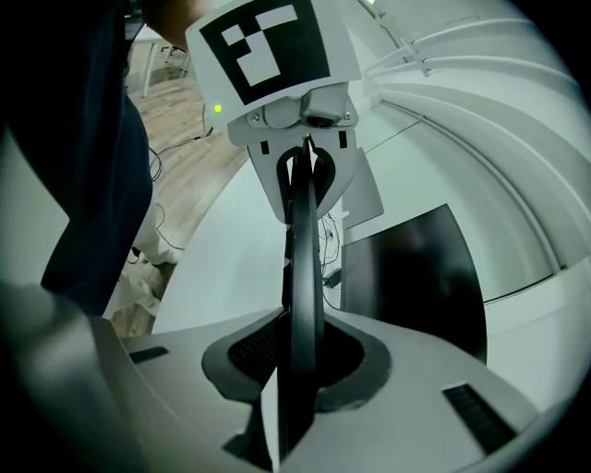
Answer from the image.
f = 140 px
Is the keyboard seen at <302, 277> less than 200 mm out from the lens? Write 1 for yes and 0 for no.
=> 1
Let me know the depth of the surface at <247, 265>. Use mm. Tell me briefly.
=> The scene depth at the surface at <247, 265> is 379 mm.
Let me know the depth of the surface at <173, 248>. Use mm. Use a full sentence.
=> The surface at <173, 248> lies at roughly 1087 mm from the camera.
